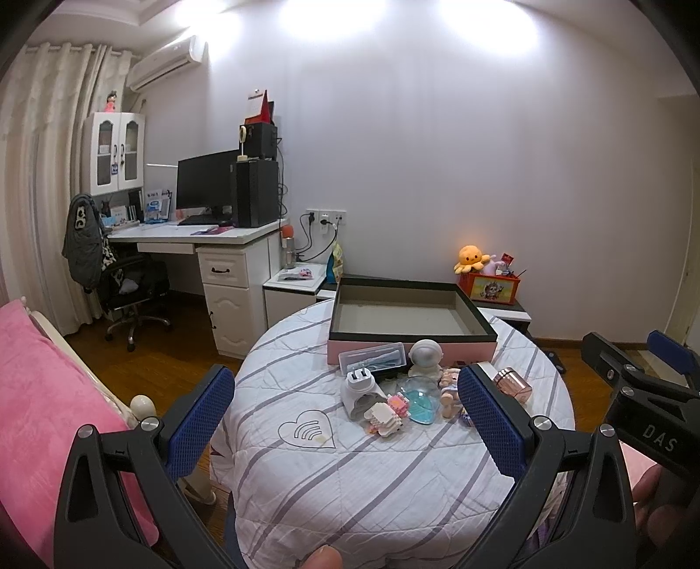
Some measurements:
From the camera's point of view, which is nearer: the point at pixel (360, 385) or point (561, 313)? The point at pixel (360, 385).
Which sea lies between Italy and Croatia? The Adriatic Sea lies between Italy and Croatia.
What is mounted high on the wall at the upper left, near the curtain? An air conditioner
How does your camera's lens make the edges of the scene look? Curved, with wide-angle distortion
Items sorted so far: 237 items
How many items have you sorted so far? I have sorted 237 items so far.
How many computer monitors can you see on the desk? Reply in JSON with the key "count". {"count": 1}
